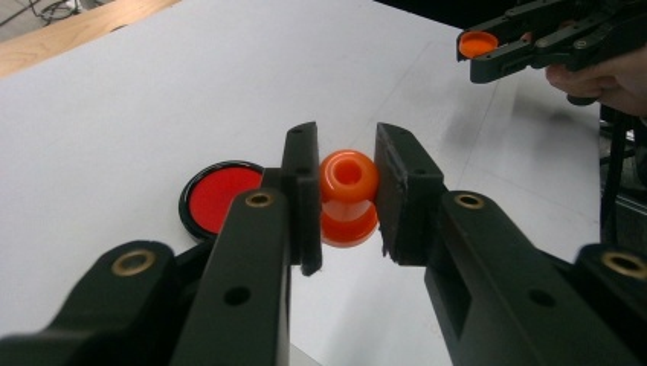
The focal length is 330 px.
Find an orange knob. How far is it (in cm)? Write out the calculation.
Position in the image: (347, 170)
Endpoints: (349, 150), (349, 246)
Apparent size = 246 - 150 = 96 px
Physical size ≈ 3.2 cm
Depth = focal length × physical size / apparent size = 330 × 3.2 / 96 = 11.0 cm
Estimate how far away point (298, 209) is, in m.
0.081
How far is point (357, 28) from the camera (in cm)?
41.6
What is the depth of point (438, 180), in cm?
8.1
